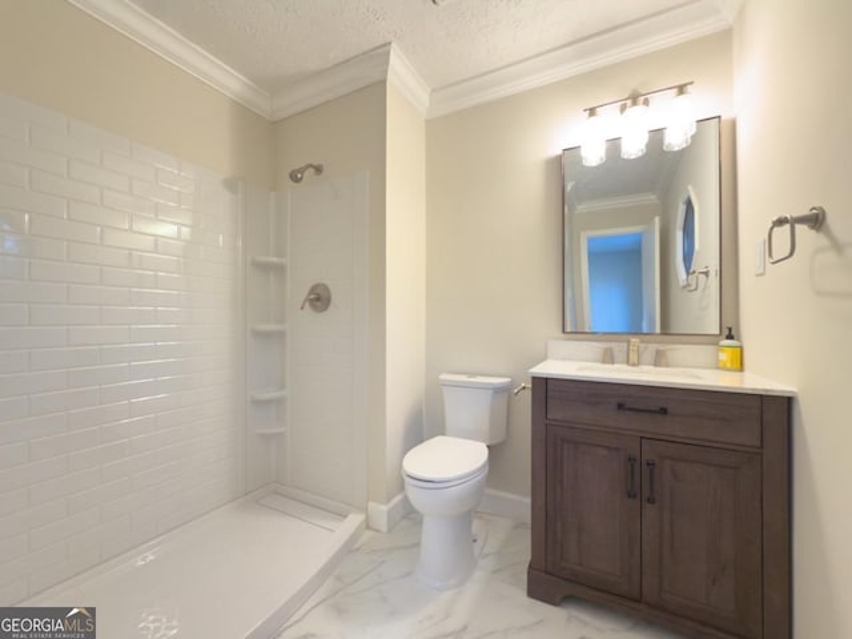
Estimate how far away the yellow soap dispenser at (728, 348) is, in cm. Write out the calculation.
Edge pixels: (730, 326), (730, 370)
Physical span ≈ 17.9 cm
Span in pixels = 370 - 326 = 44 px
Focal length ≈ 360 px
Distance from the camera = focal length * physical span / span in pixels = 360 * 17.9 / 44 = 146.5 cm
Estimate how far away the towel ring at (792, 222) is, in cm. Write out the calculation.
Edge pixels: (766, 239), (824, 222)
Physical span ≈ 15.6 cm
Span in pixels = sqrt((824 - 766)^2 + (239 - 222)^2) = 60 px
Distance from the camera = focal length * physical span / span in pixels = 360 * 15.6 / 60 = 93.6 cm
